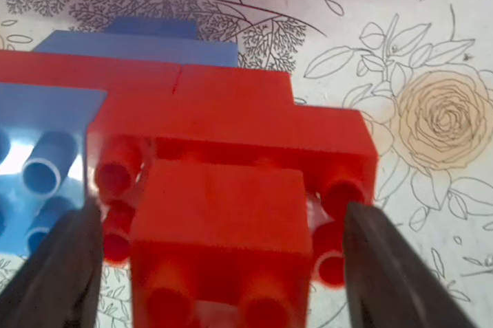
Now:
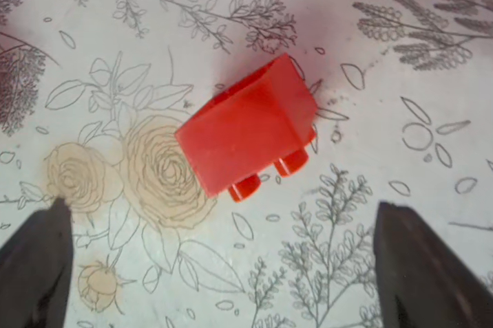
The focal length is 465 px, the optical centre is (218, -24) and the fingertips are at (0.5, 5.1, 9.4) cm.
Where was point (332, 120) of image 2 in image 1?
out of view
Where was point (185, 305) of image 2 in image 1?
[452, 234]
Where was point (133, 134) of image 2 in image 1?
[406, 91]
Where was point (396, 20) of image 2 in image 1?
out of view
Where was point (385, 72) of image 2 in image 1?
out of view
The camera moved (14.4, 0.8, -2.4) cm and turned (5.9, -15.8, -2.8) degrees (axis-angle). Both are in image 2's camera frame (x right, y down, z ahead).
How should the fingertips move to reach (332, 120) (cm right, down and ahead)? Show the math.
In image 1: out of view, so can't triangulate
Depth ≈ 14.5 cm
Right of the camera ≈ 3.6 cm
Down from the camera ≈ 4.2 cm
Offset = (right, down, depth) - fingertips = (3.6, 4.2, 14.5) - (0.5, 5.1, 9.4) = (3.1, -0.9, 5.1) cm
Between the fingers? no
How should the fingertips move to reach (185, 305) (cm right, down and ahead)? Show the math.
In image 1: (452, 234)
Lens distortion: small
Corrected for the turn = (452, 234) rotated by (-5.9, 15.8, 2.8) degrees = (654, 386)
Disparity in x = 654 - 185 = 469 px
Pixels from centre = 654 - 218 = 436 px
Depth = (focal length * move right - pixels from centre * move ahead) / disparity = (465 * 14.4 - 436 * (-2.4)) / 469 = (6696 - (-1046.4)) / 469 = 7742.4 / 469 = 16.5 cm
Right of the camera ≈ -1.2 cm
Down from the camera ≈ 10.9 cm
Offset = (right, down, depth) - fingertips = (-1.2, 10.9, 16.5) - (0.5, 5.1, 9.4) = (-1.7, 5.8, 7.1) cm
Between the fingers? no
